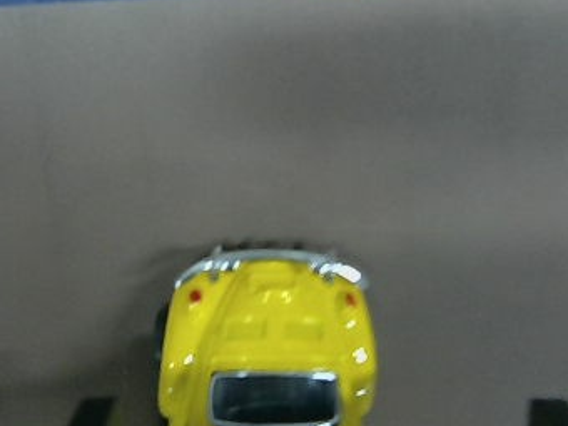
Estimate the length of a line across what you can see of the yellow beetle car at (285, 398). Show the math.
Physical span ≈ 4.6 cm
Endpoints: (159, 398), (371, 398)
Span in pixels = 371 - 159 = 212 px
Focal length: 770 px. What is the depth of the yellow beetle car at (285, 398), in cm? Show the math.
Depth = focal length · physical span / span in pixels = 770 · 4.6 / 212 = 16.7 cm
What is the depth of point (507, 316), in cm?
20.0
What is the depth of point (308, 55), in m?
0.181
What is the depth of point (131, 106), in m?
0.180
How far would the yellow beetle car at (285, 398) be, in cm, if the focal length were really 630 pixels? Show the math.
Depth = focal length · physical span / span in pixels = 630 · 4.6 / 212 = 13.7 cm
